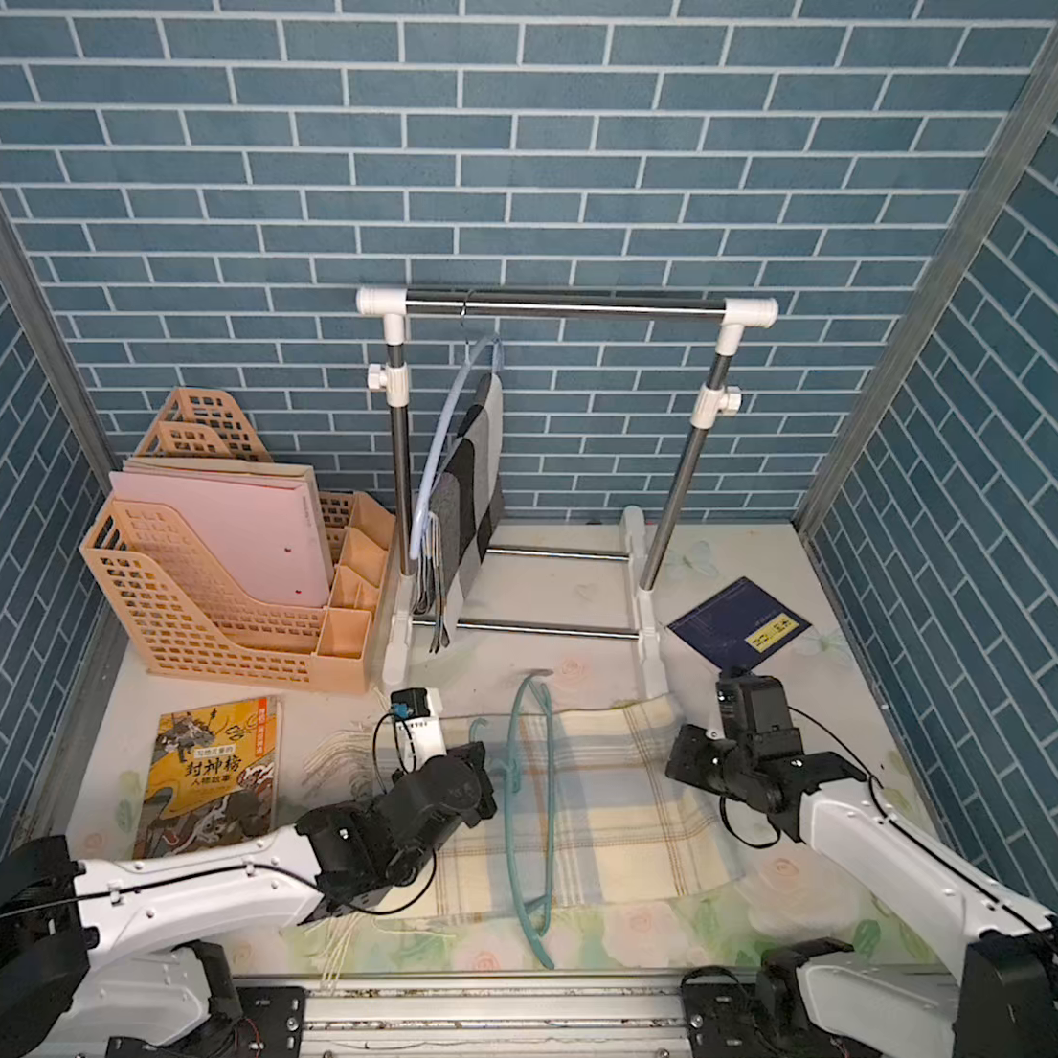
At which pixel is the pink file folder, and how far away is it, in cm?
(266, 540), 92.3 cm
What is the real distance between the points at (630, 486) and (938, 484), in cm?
43.8
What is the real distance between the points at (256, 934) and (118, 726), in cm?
35.9
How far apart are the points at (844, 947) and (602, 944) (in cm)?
25.2
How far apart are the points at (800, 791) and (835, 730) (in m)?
0.236
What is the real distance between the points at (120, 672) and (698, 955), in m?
0.859
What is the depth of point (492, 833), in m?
0.877
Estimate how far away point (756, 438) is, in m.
1.133
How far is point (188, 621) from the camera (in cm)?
92.2
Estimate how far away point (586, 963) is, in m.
0.800
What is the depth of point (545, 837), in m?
0.874
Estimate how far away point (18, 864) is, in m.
0.446
